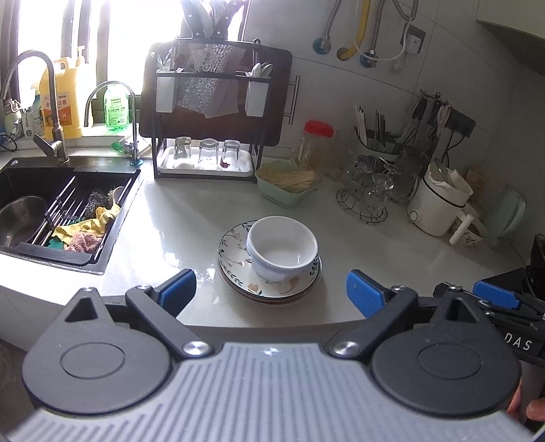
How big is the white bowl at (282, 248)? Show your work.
Physical size: about 12.3 cm
Edge pixels: (274, 215), (291, 280)
Apparent size = sqrt((291 - 274)^2 + (280 - 215)^2) = 67 px
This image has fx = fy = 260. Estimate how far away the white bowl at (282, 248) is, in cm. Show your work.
Distance = focal length * physical size / apparent size = 260 * 12.3 / 67 = 47.7 cm
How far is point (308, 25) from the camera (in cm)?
58.4
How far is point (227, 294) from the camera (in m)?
0.43
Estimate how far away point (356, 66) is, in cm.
67.8
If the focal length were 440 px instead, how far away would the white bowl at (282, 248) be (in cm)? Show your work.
Distance = focal length * physical size / apparent size = 440 * 12.3 / 67 = 80.8 cm
